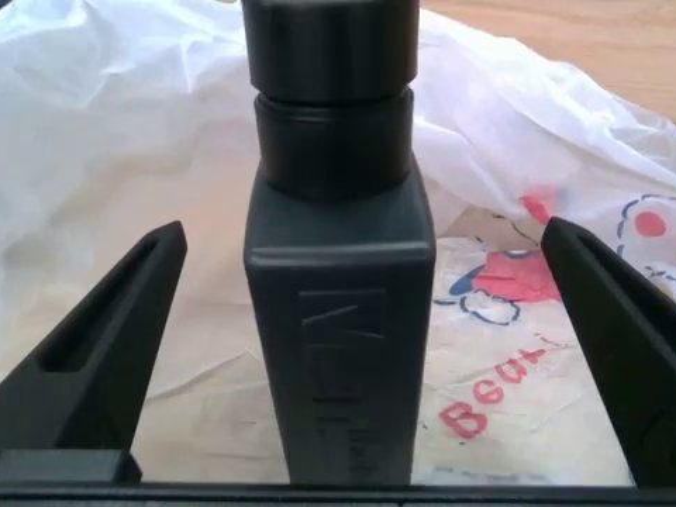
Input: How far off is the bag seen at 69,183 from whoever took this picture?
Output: about 150 millimeters
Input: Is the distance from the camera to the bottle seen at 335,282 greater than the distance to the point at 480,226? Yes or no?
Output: no
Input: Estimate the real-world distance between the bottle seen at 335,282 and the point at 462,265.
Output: about 165 millimeters
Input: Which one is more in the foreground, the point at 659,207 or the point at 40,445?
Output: the point at 40,445
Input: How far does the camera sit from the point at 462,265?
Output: about 233 millimeters
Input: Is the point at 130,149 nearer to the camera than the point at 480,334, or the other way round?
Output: the point at 130,149
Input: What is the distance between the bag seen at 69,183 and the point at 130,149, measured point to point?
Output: about 25 millimeters
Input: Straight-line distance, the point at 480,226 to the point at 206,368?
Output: about 153 millimeters
